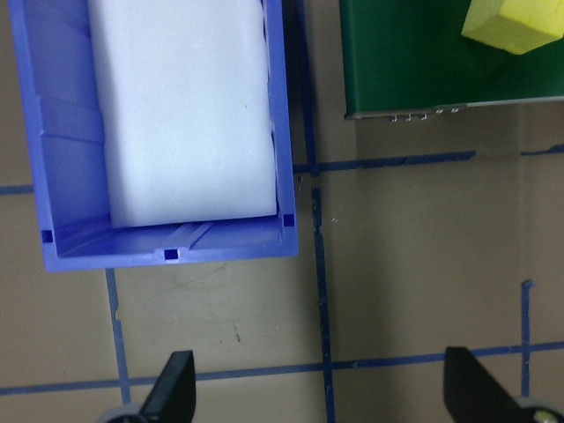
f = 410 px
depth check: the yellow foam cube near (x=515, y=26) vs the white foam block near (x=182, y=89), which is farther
The white foam block.
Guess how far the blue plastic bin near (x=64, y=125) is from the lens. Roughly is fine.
35 cm.
